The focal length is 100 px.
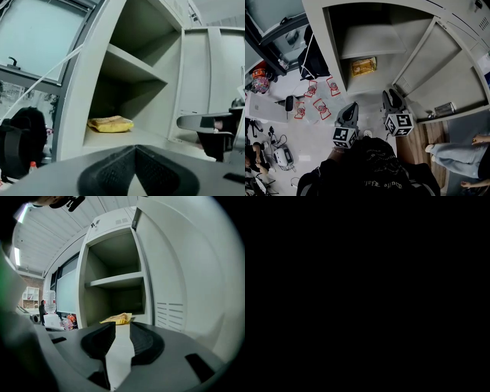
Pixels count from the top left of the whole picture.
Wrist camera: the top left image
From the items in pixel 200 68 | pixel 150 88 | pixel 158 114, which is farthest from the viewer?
pixel 150 88

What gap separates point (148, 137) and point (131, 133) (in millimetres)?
49

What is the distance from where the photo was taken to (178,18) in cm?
28.9

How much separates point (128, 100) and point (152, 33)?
1.184 ft

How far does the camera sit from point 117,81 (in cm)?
55.3

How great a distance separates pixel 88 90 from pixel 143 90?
0.336m

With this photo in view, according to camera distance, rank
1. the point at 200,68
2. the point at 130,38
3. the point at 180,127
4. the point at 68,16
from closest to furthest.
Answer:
the point at 180,127
the point at 200,68
the point at 130,38
the point at 68,16

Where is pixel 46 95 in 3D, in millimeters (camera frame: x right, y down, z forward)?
(-619, -15, 726)

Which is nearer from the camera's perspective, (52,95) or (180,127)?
(180,127)

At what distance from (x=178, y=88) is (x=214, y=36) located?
23.6cm

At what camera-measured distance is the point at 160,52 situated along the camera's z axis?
408 millimetres

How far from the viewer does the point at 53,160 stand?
68.8 centimetres

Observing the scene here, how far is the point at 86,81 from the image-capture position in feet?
0.470

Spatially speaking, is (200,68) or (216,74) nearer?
(216,74)

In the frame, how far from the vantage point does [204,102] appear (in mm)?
233

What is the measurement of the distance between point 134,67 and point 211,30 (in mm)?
321

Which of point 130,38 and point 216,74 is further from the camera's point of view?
point 130,38

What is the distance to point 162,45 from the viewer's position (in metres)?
0.410

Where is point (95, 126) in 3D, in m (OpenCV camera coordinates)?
(-0.068, 0.070, 0.246)

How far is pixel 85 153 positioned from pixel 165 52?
442 mm

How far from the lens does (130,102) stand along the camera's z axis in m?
0.512

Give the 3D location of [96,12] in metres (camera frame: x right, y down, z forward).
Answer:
(-0.260, -0.805, 0.771)

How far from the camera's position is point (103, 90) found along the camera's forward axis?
1.925ft
